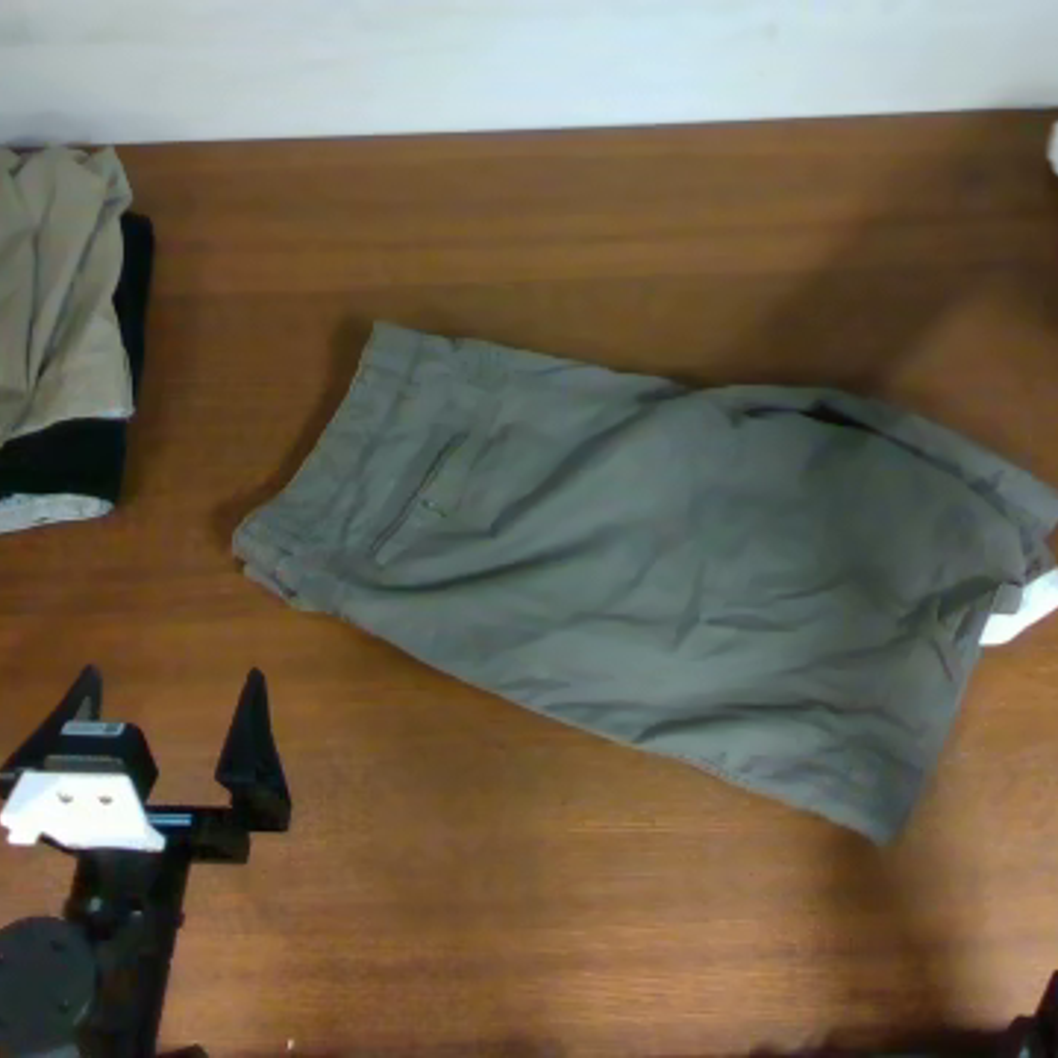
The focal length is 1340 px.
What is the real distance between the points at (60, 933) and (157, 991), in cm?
9.2
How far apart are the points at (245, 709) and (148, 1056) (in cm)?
17.8
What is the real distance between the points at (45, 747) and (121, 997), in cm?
15.8
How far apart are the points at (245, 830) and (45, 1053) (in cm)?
17.8
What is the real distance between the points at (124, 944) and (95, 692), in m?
0.160
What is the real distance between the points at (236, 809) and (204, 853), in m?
0.032
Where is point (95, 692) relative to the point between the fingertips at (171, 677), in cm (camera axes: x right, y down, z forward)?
-4.6, 0.9, 0.8
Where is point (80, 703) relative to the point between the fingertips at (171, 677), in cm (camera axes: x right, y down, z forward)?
-4.9, 1.4, -0.8
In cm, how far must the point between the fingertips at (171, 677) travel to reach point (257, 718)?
5.7
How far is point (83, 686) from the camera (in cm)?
75.6
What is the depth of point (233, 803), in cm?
70.7
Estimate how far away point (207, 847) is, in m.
0.705
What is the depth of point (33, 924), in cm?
60.3
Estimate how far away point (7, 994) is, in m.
0.590
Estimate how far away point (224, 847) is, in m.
0.704
